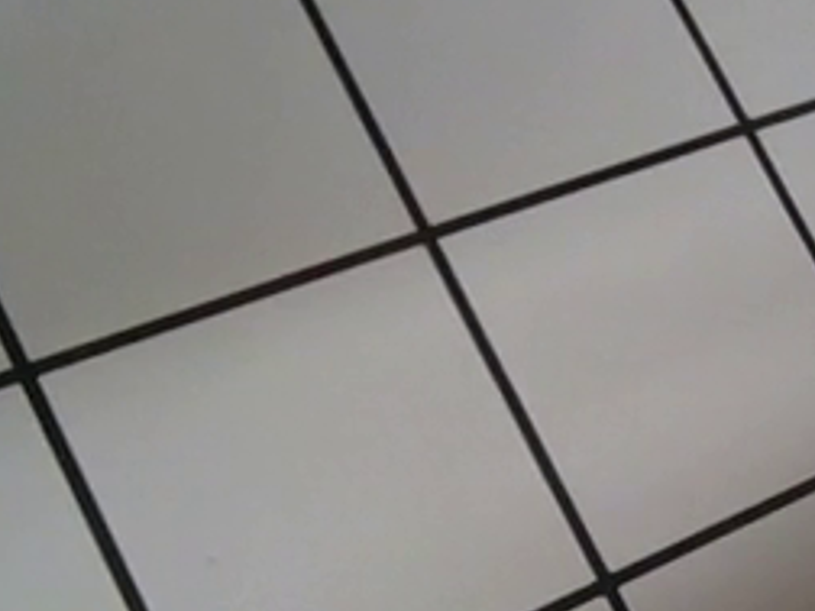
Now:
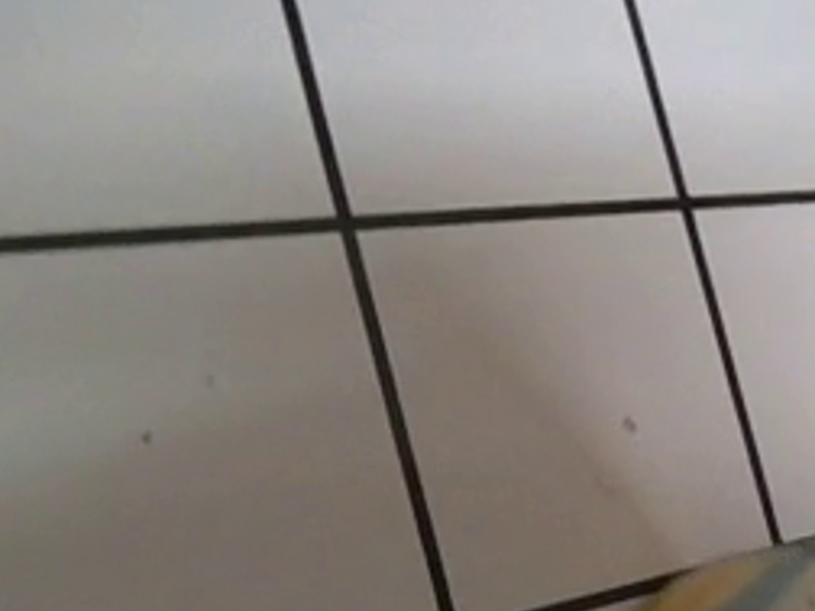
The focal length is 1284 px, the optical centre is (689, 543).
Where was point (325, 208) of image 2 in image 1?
[583, 576]
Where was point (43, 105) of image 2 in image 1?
[326, 574]
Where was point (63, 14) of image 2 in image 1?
[322, 483]
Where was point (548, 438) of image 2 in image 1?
out of view
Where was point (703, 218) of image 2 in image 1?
out of view
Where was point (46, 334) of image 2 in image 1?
out of view
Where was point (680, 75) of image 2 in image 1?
out of view
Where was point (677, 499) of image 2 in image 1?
out of view
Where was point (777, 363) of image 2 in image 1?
out of view
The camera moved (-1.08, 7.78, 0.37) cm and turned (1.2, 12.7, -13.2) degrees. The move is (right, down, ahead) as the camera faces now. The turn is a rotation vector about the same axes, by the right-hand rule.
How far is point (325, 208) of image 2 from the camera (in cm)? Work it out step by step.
In image 1: (583, 576)
Lens distortion: small
Corrected for the turn = (583, 576) rotated by (-1.2, -12.7, 13.2) degrees = (280, 545)
Disparity in y = 545 - 208 = 337 px
Pixels from centre = 545 - 543 = 2 px
Depth = (focal length * move down - pixels from centre * move ahead) / disparity = (1284 * 7.78 - 2 * 0.37) / 337 = (9989.52 - 0.74) / 337 = 9988.78 / 337 = 29.6 cm
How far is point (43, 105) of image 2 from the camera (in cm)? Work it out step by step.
In image 1: (326, 574)
Lens distortion: small
Corrected for the turn = (326, 574) rotated by (-1.2, -12.7, 13.2) degrees = (-6, 478)
Disparity in y = 478 - 105 = 373 px
Pixels from centre = 478 - 543 = -65 px
Depth = (focal length * move down - pixels from centre * move ahead) / disparity = (1284 * 7.78 - (-65) * 0.37) / 373 = (9989.52 - (-24.05)) / 373 = 10013.57 / 373 = 26.8 cm
